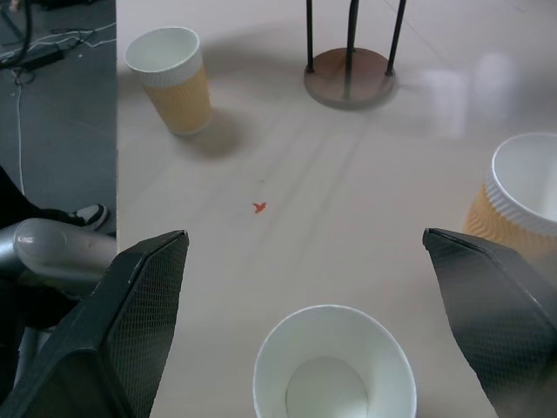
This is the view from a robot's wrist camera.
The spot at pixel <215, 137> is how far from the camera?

About 36.6 centimeters from the camera.

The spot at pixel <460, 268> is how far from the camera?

About 8.4 centimeters from the camera.

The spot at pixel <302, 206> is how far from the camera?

About 30.7 centimeters from the camera.

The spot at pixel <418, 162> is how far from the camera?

About 32.4 centimeters from the camera.

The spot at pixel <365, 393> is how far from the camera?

About 21.1 centimeters from the camera.

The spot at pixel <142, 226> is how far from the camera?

About 30.8 centimeters from the camera.

